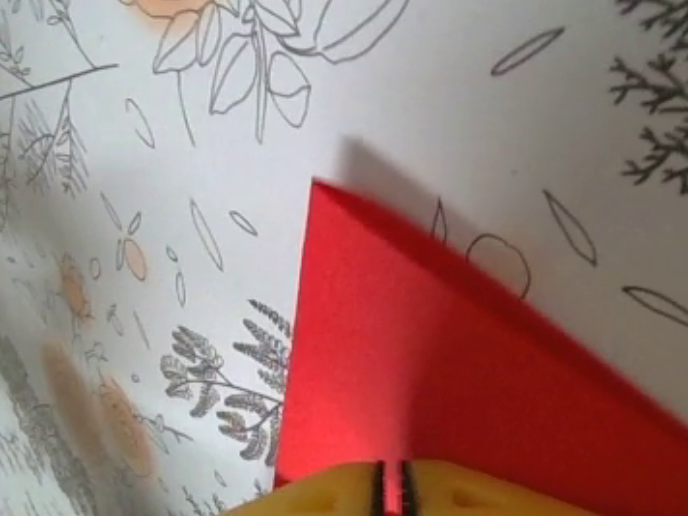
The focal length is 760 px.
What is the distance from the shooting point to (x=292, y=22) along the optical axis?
0.09 metres

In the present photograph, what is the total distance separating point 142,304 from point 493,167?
0.352 ft

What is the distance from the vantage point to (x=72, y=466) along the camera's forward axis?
0.26 m

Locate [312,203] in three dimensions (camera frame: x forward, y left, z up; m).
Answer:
(0.101, 0.004, 0.007)

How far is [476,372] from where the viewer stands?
0.274 feet

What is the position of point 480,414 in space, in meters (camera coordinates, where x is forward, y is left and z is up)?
(0.085, -0.015, -0.017)

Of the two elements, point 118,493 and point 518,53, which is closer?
point 518,53

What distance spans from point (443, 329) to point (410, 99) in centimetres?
2.6

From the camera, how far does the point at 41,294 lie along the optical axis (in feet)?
0.73

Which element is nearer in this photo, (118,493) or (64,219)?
(64,219)

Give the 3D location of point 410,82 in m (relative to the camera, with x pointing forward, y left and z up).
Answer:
(0.080, -0.007, 0.019)

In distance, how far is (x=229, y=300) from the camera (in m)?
0.13

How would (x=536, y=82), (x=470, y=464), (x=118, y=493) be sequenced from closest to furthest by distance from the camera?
1. (x=536, y=82)
2. (x=470, y=464)
3. (x=118, y=493)

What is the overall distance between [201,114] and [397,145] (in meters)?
0.04

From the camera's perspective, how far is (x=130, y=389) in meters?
0.19

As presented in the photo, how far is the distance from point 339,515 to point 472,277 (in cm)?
2.8

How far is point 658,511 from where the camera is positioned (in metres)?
0.07

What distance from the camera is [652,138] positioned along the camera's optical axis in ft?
0.20

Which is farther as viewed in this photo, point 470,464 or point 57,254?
point 57,254

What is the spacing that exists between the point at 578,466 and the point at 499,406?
10mm

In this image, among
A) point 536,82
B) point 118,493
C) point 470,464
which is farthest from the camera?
point 118,493

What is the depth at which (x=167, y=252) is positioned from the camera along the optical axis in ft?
0.47

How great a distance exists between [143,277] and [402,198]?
85 mm
